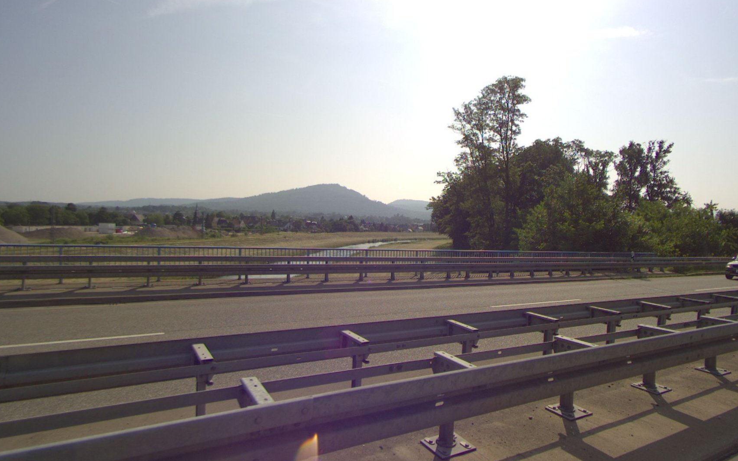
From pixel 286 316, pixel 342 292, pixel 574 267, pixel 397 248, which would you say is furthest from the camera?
pixel 574 267

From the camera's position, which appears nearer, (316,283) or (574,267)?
(316,283)

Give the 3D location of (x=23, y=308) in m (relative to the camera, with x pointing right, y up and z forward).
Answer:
(-7.29, -1.59, 9.21)

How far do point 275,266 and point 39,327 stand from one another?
6.48 meters

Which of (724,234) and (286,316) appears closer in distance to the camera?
(286,316)

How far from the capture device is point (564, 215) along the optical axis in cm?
2600

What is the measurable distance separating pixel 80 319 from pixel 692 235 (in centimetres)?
4049

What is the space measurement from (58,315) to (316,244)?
7.86 m

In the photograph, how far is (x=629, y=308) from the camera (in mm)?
6750

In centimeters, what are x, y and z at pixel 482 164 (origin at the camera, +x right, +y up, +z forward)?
(1633, 917, 6147)

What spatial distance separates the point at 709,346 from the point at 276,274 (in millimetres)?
12377

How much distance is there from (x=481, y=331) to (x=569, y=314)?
2.19m

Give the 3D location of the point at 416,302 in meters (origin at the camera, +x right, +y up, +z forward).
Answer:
(1.28, -1.87, 11.37)

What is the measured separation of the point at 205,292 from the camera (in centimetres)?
1177

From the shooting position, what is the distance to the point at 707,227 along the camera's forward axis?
3760 cm

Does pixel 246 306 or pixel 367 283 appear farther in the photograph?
pixel 367 283

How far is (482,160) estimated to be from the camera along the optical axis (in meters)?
64.2

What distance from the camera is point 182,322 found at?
8305mm

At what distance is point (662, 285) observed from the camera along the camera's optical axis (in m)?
17.4

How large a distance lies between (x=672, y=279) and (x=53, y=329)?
23652 millimetres

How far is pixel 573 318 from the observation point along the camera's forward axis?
17.4ft

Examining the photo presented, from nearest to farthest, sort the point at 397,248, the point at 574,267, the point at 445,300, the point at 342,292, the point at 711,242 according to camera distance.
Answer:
the point at 445,300, the point at 342,292, the point at 397,248, the point at 574,267, the point at 711,242

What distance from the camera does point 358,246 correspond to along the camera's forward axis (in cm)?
1595
